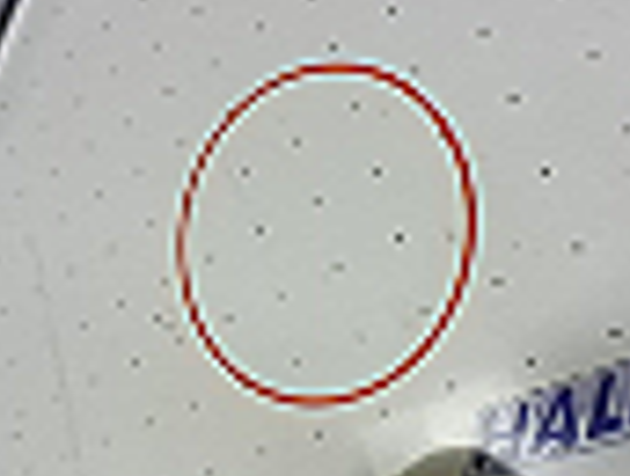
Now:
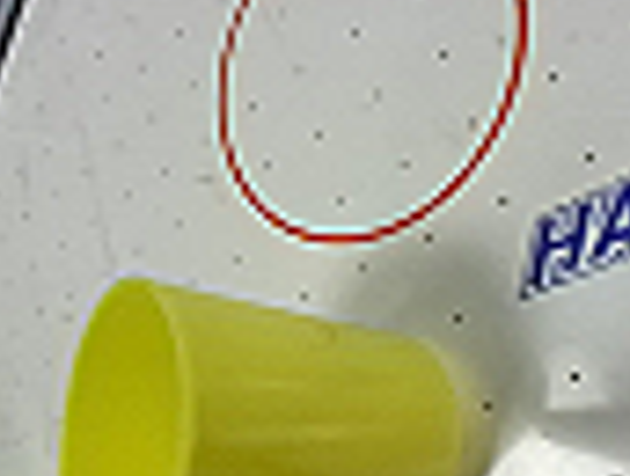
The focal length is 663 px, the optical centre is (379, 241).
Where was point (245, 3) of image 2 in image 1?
[208, 151]
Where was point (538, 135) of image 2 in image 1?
[483, 331]
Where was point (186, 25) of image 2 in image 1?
[147, 163]
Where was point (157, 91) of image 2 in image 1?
[115, 222]
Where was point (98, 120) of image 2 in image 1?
[53, 241]
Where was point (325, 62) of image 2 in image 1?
[286, 225]
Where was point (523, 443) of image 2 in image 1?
out of view
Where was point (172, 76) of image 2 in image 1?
[131, 211]
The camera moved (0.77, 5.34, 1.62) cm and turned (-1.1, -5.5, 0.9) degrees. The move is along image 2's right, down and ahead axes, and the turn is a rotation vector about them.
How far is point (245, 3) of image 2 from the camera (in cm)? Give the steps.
Match in image 1: (208, 151)
Lens distortion: small
Without the rotation = (208, 151) rotated by (1.1, 5.5, -0.9) degrees = (273, 142)
Parallax in y = 142 - 3 = 139 px
Pixels from centre = 142 - 241 = -99 px
Depth = (focal length · move down - pixels from centre · move ahead) / parallax = (663 · 5.34 - (-99) · 1.62) / 139 = (3540.42 - (-160.38)) / 139 = 3700.8 / 139 = 26.6 cm
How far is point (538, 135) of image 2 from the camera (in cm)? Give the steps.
Match in image 1: (483, 331)
Lens distortion: small
Without the rotation = (483, 331) rotated by (1.1, 5.5, -0.9) degrees = (550, 318)
Parallax in y = 318 - 135 = 183 px
Pixels from centre = 318 - 241 = 77 px
Depth = (focal length · move down - pixels from centre · move ahead) / parallax = (663 · 5.34 - 77 · 1.62) / 183 = (3540.42 - 124.74) / 183 = 3415.68 / 183 = 18.7 cm
